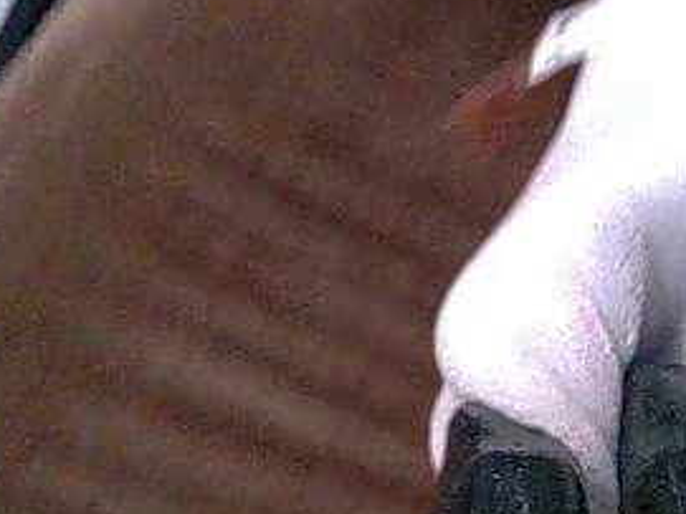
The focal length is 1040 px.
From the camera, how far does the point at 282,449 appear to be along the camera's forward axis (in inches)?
18.60

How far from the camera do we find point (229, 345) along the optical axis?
48.4 cm

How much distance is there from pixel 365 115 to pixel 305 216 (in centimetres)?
5.3

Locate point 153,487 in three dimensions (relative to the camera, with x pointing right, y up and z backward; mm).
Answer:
(-84, -104, -478)

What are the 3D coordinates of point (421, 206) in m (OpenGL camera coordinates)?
(0.036, 0.022, -0.464)

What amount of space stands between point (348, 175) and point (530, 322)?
0.384 m

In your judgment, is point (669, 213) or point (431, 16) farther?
point (431, 16)

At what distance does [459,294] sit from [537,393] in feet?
0.044

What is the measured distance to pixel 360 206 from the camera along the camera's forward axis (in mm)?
468

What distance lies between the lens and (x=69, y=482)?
1.584ft

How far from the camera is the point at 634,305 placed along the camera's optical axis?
0.288 ft

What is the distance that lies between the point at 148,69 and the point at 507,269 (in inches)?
16.37

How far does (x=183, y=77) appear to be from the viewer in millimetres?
480

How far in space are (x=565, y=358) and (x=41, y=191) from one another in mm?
453

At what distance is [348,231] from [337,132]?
0.144ft

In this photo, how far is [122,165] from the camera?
1.616ft

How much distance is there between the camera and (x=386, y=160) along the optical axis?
0.462 m

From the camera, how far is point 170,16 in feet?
1.572

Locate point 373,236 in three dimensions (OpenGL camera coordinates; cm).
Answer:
(1.5, 0.9, -46.9)
